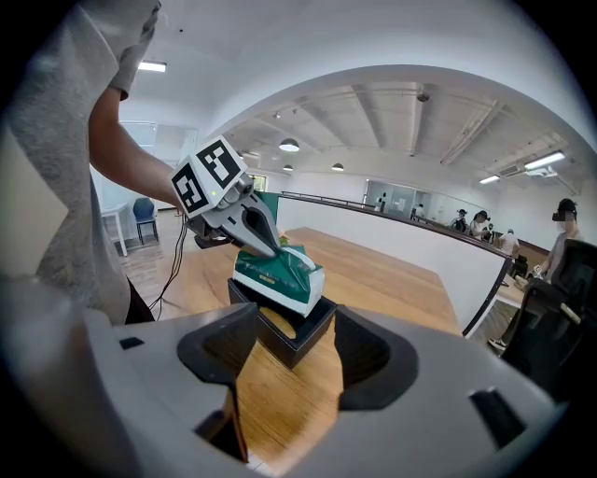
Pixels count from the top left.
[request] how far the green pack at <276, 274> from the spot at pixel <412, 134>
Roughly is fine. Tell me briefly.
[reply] It's about 5712 millimeters.
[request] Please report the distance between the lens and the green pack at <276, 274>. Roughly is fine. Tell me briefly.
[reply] Roughly 220 millimeters.
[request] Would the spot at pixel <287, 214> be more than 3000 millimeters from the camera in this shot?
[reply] no
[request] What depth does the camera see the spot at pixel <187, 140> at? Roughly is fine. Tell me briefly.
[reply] Depth: 2432 millimeters.
